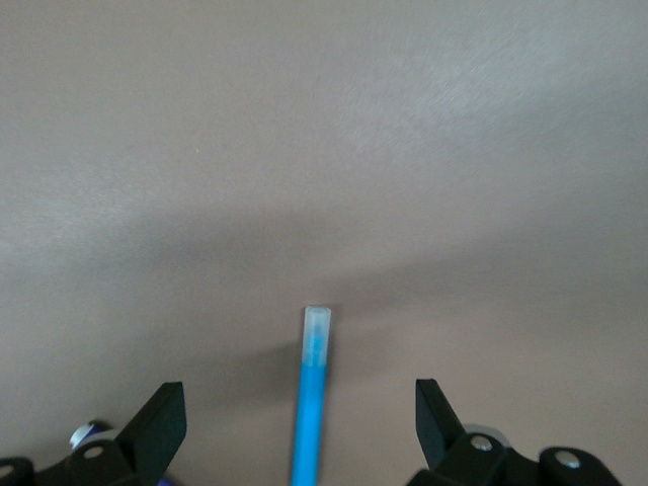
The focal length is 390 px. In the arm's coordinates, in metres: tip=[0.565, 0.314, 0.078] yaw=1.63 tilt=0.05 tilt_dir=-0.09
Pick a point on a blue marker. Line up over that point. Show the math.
Blue marker: pixel (318, 316)
Going straight down, the gripper lands at: (308, 320)
Gap right in the picture ≈ 0.006 m
Gap up in the picture ≈ 0.003 m
Picture right, in the arm's axes = (cos(yaw), sin(yaw)) = (cos(1.63), sin(1.63)) = (-0.059, 0.998)
Picture up, in the arm's axes = (-sin(yaw), cos(yaw)) = (-0.998, -0.059)
Move = gap right × picture right + gap up × picture up = 0.006 × (-0.059, 0.998) + 0.003 × (-0.998, -0.059) = (-0.003, 0.006) m
Target = tip + move = (0.565, 0.314) + (-0.003, 0.006) = (0.562, 0.320) m
Distance to move = √((-0.003)² + 0.006²) = 0.007 m
Lined up before moving (within 0.02 m)? 0.007 < 0.02, so yes
